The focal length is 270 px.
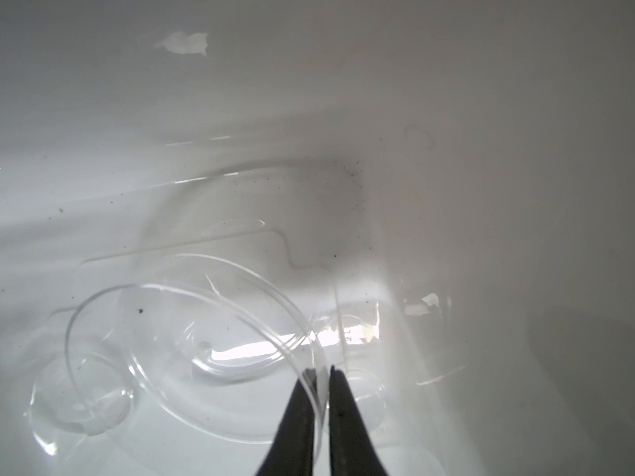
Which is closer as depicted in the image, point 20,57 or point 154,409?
point 20,57

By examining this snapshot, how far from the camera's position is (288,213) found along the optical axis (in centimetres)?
12.8

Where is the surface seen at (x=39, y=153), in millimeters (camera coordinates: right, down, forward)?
(-119, -34, 116)

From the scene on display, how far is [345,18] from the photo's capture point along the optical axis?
0.11m

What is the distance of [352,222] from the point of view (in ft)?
0.43

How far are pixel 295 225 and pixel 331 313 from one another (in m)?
0.05

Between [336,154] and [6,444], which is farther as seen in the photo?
[6,444]

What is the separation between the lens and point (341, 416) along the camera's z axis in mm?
70

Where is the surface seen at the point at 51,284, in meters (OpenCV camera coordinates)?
(-0.124, 0.020, 0.127)

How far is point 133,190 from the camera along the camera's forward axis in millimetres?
121

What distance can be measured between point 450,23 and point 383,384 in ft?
0.56

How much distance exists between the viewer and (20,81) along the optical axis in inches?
4.36

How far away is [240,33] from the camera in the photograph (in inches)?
4.39

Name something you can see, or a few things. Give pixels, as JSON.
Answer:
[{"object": "round clear glass dish", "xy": [202, 321]}]

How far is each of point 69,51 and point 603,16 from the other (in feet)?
0.77

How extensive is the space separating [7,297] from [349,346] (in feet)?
0.54

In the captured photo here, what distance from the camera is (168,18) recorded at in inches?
4.30
